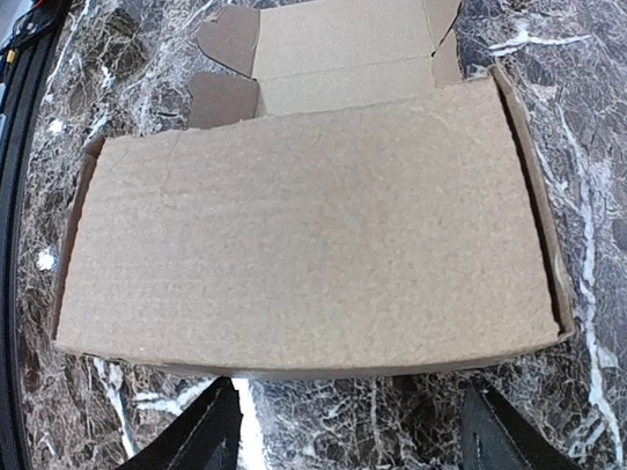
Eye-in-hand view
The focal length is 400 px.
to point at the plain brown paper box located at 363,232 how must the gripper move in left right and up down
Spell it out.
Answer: Right by zero centimetres, then up by five centimetres.
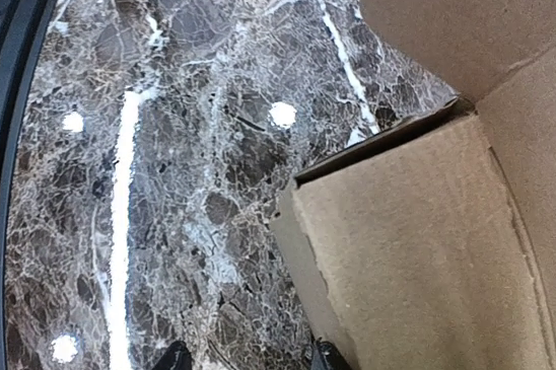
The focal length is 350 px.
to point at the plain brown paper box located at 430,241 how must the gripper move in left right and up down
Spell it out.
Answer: Right by four centimetres, then up by four centimetres.
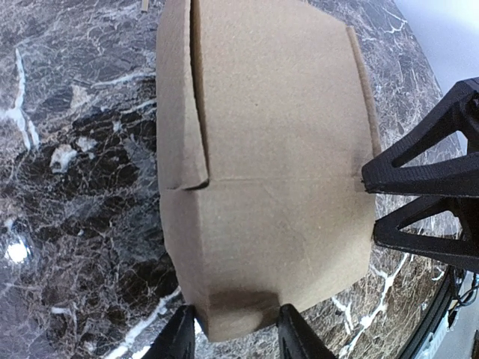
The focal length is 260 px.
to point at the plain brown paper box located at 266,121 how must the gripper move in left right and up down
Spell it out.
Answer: Right by one centimetre, then up by seven centimetres.
